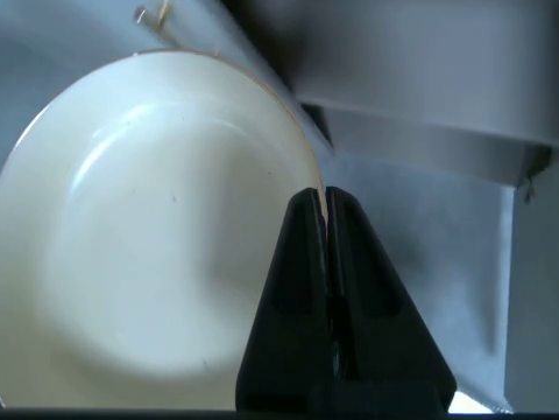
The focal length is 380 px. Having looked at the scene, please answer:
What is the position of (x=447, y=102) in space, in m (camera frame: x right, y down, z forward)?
(0.236, -0.151, 0.527)

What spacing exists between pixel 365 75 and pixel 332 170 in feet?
1.42

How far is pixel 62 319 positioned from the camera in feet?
0.56

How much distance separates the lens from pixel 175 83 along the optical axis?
165 mm

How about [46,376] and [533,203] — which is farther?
[533,203]

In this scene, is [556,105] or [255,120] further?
[556,105]

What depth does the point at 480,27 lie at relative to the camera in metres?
0.52

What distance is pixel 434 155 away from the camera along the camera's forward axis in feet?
2.58

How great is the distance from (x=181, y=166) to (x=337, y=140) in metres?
0.72

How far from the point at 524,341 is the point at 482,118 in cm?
35.4

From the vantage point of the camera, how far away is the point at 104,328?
6.75 inches

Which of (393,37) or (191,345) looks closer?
(191,345)

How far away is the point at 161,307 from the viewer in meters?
0.17

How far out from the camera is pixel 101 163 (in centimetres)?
18.2

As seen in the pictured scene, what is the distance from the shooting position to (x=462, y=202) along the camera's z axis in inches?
34.52

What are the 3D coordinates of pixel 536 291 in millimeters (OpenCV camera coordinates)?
(374, 118, 543)

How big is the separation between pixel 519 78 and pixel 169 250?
52.7 centimetres

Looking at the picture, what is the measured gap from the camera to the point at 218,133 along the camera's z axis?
0.17 metres

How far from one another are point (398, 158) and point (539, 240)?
1.093 feet

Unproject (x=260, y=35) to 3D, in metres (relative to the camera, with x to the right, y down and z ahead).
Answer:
(-0.031, -0.285, 0.631)

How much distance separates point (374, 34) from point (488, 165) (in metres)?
0.37
